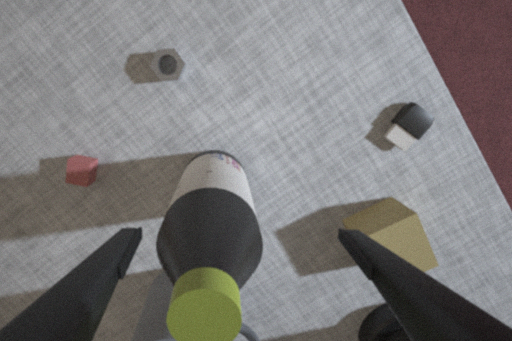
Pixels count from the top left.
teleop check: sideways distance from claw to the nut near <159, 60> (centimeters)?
Best guess: 5.8 centimeters to the left.
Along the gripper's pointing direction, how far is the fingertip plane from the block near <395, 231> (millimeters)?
The block near <395, 231> is 119 millimeters ahead.
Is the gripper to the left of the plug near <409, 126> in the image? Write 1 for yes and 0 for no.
1
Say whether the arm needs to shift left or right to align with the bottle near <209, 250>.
Hmm, left.
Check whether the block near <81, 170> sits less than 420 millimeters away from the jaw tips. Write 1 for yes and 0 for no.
1
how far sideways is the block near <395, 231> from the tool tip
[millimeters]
147 millimeters to the right.
